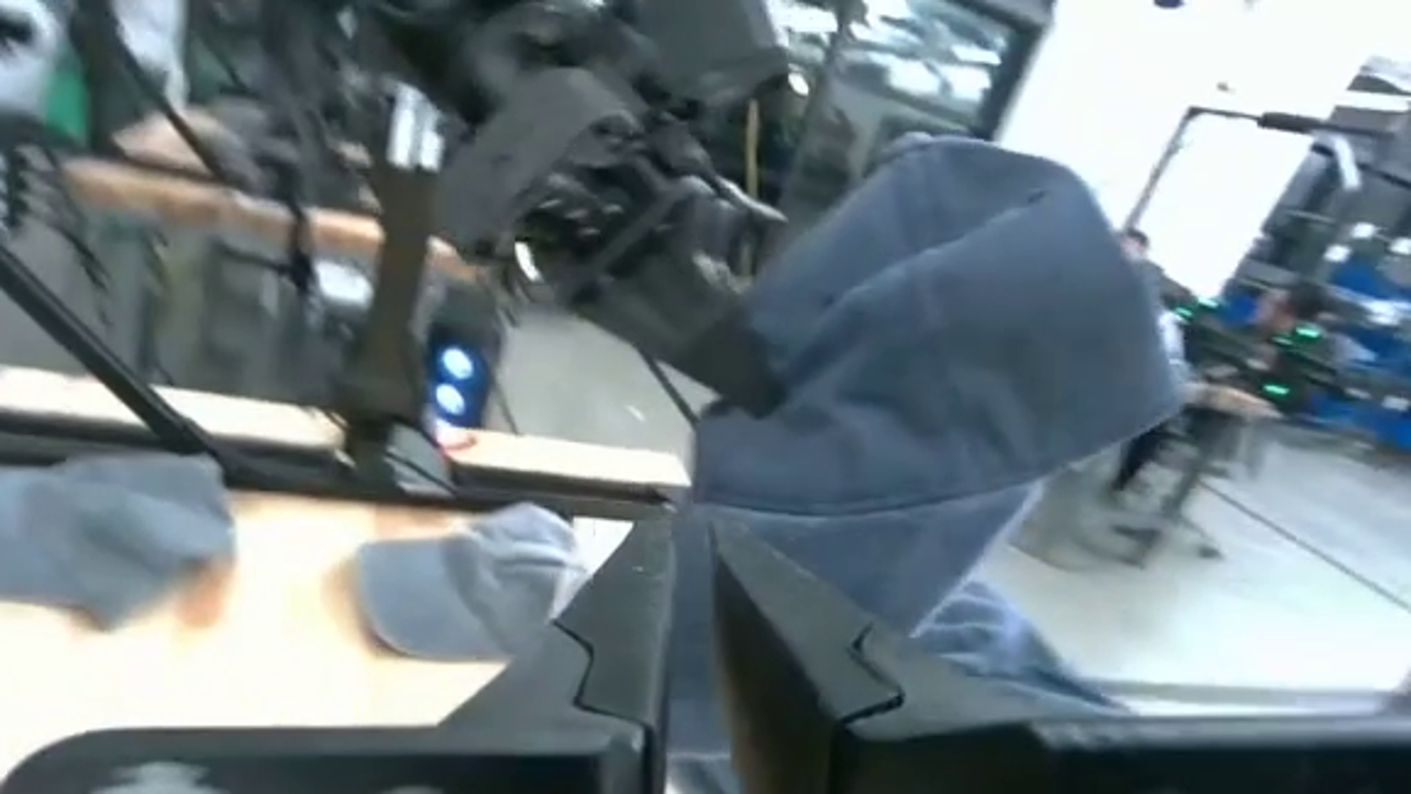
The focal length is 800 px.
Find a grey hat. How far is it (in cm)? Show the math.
Position in the image: (462, 592)
Edges: (365, 620), (582, 563)
Size in the image = √((582 - 365)² + (620 - 563)²) = 224 px
True size ≈ 18.3 cm
Distance from the camera = focal length × true size / size in the image = 800 × 18.3 / 224 = 65.4 cm
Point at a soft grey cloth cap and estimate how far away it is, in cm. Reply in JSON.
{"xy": [81, 533], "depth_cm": 57.8}
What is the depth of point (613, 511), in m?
0.888
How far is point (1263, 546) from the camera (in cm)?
406.1
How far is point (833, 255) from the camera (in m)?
0.254
